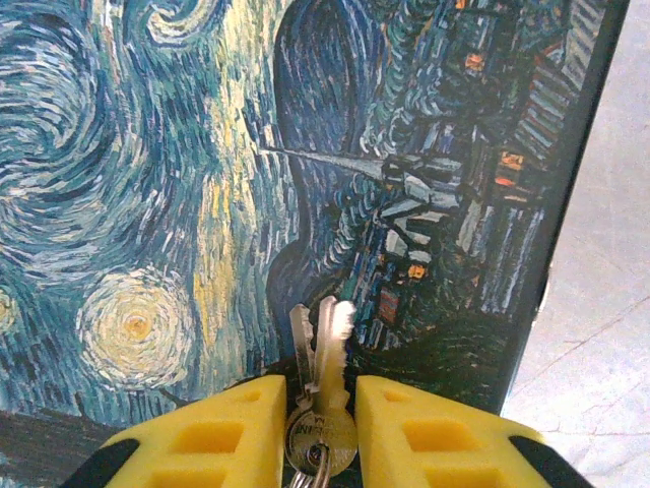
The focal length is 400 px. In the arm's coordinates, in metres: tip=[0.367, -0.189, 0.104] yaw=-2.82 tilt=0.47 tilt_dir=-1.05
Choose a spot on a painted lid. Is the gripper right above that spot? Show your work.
Painted lid: pixel (153, 153)
Spot straight below the gripper: (322, 396)
Error right in the picture ≈ -0.041 m
Error up in the picture ≈ 0.059 m
Picture right, in the arm's axes = (cos(yaw), sin(yaw)) = (cos(-2.82), sin(-2.82)) = (-0.949, -0.316)
Picture up, in the arm's axes = (-sin(yaw), cos(yaw)) = (0.316, -0.949)
Move = error right × picture right + error up × picture up = -0.041 × (-0.949, -0.316) + 0.059 × (0.316, -0.949) = (0.058, -0.043) m
New position = tip + move = (0.367, -0.189) + (0.058, -0.043) = (0.425, -0.232) m
Length of the move = √(0.058² + (-0.043)²) = 0.072 m
Lined up (within 0.02 m)? 0.072 ≥ 0.02, so no
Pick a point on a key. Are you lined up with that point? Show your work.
Key: pixel (335, 329)
Spot straight below the gripper: (322, 396)
Error right in the picture ≈ 0.003 m
Error up in the picture ≈ 0.016 m
Picture right, in the arm's axes = (cos(yaw), sin(yaw)) = (cos(-2.82), sin(-2.82)) = (-0.949, -0.316)
Picture up, in the arm's axes = (-sin(yaw), cos(yaw)) = (0.316, -0.949)
Move = error right × picture right + error up × picture up = 0.003 × (-0.949, -0.316) + 0.016 × (0.316, -0.949) = (0.002, -0.016) m
New position = tip + move = (0.367, -0.189) + (0.002, -0.016) = (0.369, -0.205) m
Length of the move = √(0.002² + (-0.016)²) = 0.016 m
Lined up (within 0.02 m)? 0.016 < 0.02, so yes
